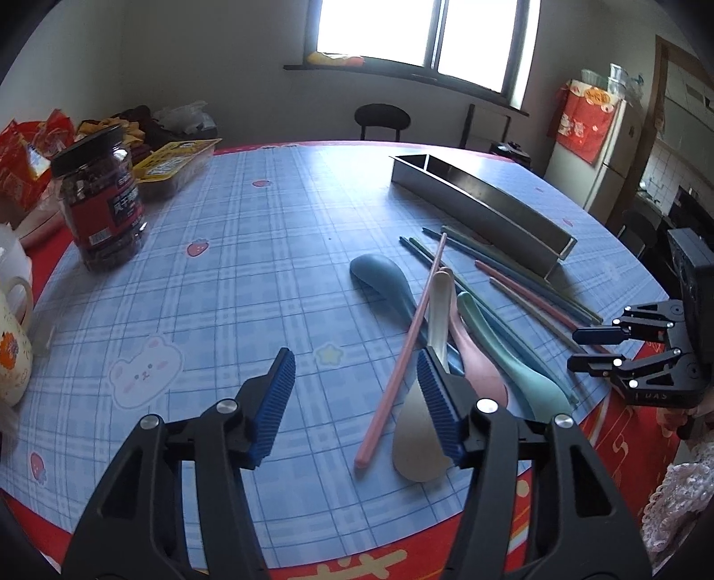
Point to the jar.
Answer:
(105, 205)

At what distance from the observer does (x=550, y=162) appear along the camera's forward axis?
4.935 feet

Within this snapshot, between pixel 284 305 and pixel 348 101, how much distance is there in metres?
1.247

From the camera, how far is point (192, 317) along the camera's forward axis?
0.603ft

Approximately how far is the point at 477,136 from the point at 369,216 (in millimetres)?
1560

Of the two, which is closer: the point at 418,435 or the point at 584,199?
the point at 418,435

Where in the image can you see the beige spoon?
(420, 428)

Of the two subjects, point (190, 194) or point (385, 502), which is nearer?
point (385, 502)

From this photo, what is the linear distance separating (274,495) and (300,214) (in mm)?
274

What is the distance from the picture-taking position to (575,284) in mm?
273

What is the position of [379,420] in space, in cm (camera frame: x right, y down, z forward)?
(1.2, 7.5, 14.2)

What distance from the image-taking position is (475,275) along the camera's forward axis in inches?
10.14

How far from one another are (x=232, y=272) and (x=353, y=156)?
0.360 meters

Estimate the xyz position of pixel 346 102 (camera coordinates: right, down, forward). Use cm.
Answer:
(-5.2, -85.9, 108.4)

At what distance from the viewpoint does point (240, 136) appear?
102.9cm

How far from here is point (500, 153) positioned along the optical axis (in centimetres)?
121.8

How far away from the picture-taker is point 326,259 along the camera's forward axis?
0.818ft

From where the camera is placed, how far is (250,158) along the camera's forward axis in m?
0.442

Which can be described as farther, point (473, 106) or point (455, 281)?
point (473, 106)
